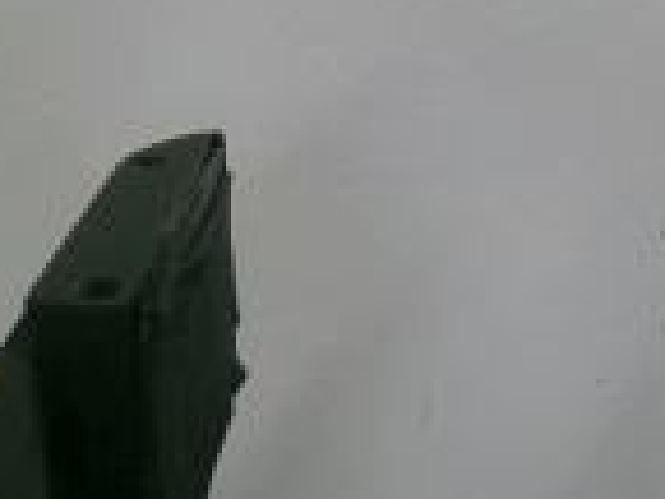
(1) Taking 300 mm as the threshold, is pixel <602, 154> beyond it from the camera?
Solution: Nope
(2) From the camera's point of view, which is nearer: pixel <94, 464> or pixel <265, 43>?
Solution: Pixel <94, 464>
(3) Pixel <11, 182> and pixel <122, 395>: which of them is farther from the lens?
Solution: Pixel <11, 182>
